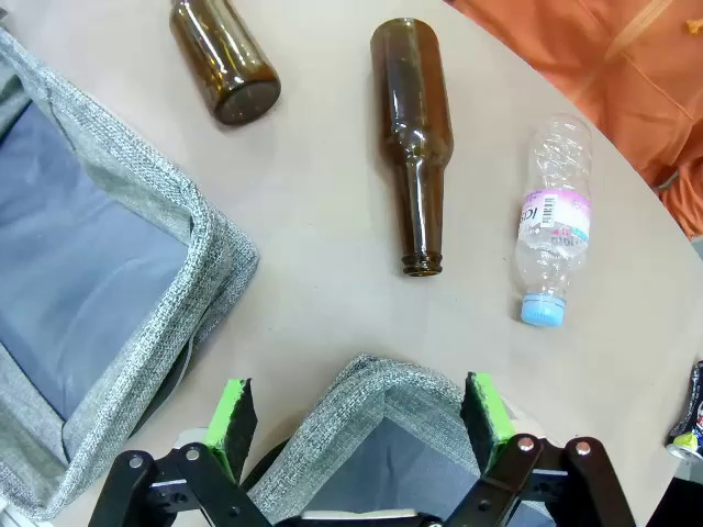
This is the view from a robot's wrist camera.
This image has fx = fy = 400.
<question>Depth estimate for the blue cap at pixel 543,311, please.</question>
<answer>~25.2 centimetres</answer>
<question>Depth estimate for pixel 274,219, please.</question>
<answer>~27.0 centimetres</answer>
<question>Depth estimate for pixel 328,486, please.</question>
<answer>~24.4 centimetres</answer>
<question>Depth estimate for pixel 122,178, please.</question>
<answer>~17.6 centimetres</answer>
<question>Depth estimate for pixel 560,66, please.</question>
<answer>~34.5 centimetres</answer>
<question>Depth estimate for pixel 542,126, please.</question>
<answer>~32.0 centimetres</answer>
